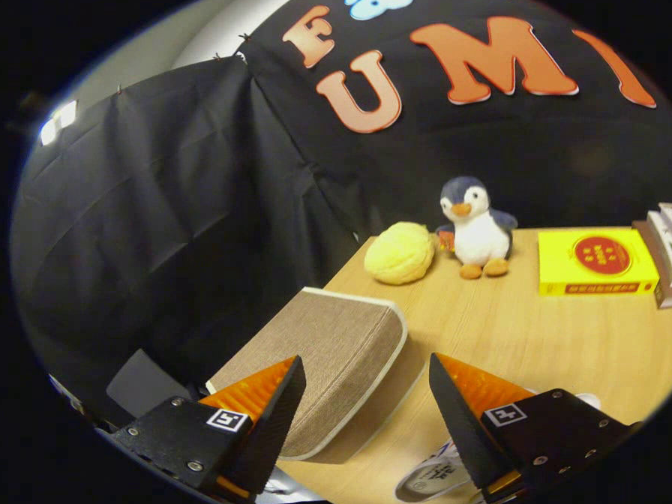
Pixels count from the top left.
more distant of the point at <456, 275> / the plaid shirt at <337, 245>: no plaid shirt in view
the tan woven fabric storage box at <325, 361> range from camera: 9.6 inches
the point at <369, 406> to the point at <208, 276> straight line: 33.6 inches
